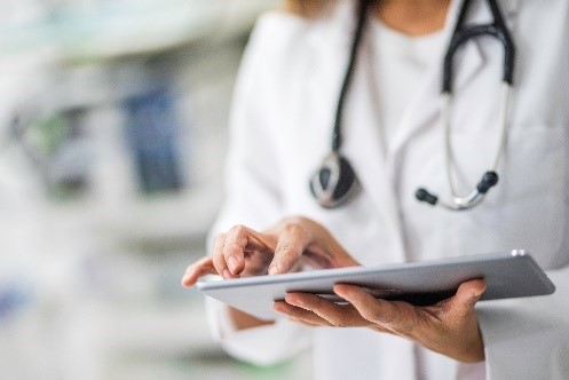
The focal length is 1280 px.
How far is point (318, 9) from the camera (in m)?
1.193
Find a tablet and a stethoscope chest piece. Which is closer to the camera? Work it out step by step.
Tablet: pixel (388, 280), depth: about 82.7 cm
Stethoscope chest piece: pixel (334, 182), depth: about 108.5 cm
Compare the depths: 82.7 < 108.5
Closer to the camera: tablet
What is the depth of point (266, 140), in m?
1.210
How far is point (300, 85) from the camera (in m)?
1.172
